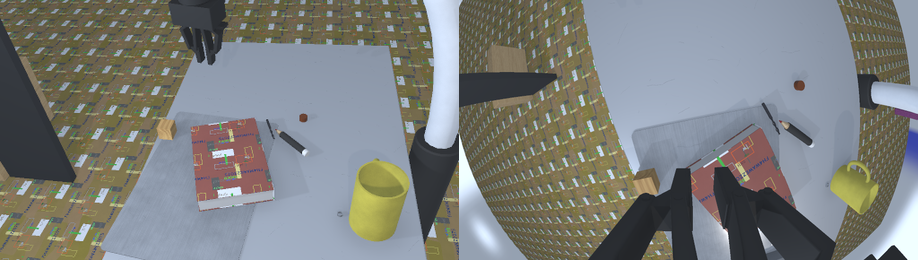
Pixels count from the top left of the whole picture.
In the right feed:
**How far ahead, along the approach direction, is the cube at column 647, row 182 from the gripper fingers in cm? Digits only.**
11.9

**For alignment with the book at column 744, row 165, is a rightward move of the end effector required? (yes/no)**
Yes.

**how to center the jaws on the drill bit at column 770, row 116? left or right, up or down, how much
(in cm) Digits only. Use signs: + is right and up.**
[12.6, 1.2]

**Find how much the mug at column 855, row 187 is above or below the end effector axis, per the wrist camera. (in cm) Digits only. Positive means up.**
-11.9

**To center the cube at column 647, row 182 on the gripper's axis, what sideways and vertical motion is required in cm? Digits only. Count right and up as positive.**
[-6.8, -8.0]

